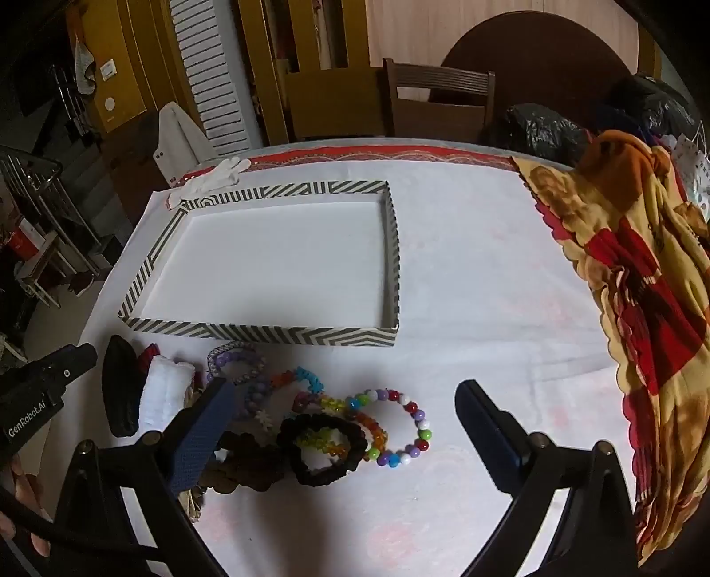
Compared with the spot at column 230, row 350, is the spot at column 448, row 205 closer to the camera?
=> nope
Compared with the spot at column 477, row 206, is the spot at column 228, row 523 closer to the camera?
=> yep
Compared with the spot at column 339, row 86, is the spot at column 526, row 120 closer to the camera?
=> yep
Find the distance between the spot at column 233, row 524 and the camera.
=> 159 mm
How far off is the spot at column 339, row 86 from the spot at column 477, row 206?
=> 724 mm
